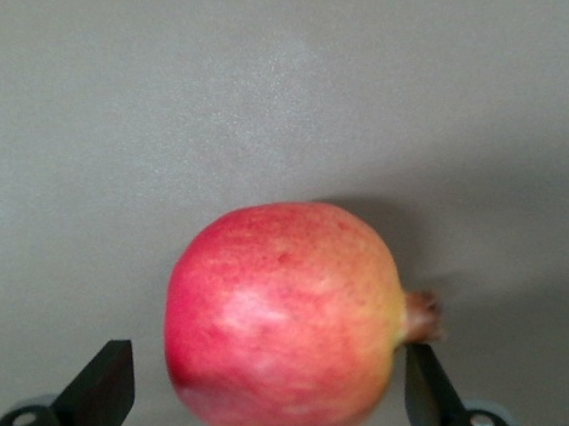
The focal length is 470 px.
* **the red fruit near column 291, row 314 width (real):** 0.07 m
